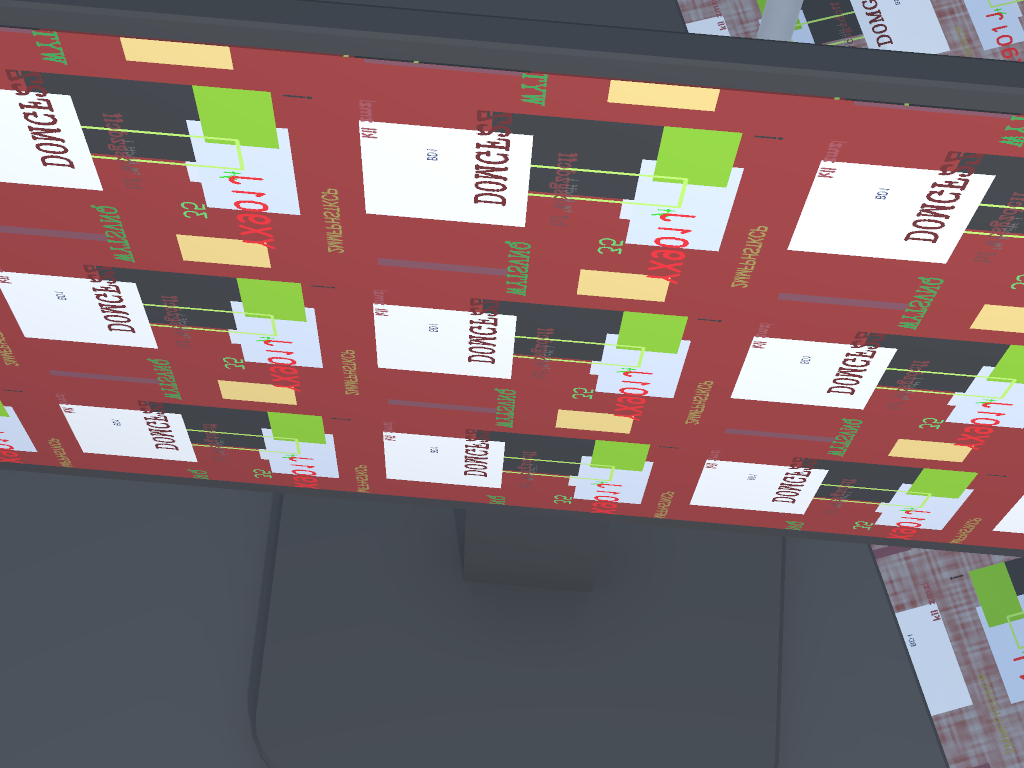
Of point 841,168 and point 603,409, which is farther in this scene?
point 603,409

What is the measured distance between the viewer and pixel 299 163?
0.485 metres

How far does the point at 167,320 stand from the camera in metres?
0.585

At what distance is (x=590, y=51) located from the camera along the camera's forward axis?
42.8 cm

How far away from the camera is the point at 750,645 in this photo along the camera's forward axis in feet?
2.807

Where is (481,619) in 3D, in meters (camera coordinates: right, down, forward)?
(-0.013, 0.100, 0.856)

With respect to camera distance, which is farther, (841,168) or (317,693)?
(317,693)

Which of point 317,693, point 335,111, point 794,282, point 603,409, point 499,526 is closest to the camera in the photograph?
point 335,111

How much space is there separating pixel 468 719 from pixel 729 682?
11.1cm

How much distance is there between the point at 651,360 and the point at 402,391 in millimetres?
85

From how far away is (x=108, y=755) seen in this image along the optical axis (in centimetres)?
84.0

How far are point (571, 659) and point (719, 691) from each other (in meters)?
0.063

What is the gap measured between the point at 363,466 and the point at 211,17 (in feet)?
0.946

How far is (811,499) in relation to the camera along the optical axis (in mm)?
691

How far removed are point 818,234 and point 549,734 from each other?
391mm

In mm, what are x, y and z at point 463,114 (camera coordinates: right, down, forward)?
(-11, -61, 456)

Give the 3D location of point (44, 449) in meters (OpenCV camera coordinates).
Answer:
(-0.163, 0.023, 0.706)

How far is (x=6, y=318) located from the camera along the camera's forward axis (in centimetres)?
59.4

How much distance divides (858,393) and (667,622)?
0.282m

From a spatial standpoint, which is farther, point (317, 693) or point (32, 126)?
point (317, 693)

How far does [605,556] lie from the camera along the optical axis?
867 mm

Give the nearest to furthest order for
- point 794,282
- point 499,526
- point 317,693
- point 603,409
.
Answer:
point 794,282 → point 603,409 → point 499,526 → point 317,693

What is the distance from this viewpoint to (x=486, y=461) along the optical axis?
681 mm
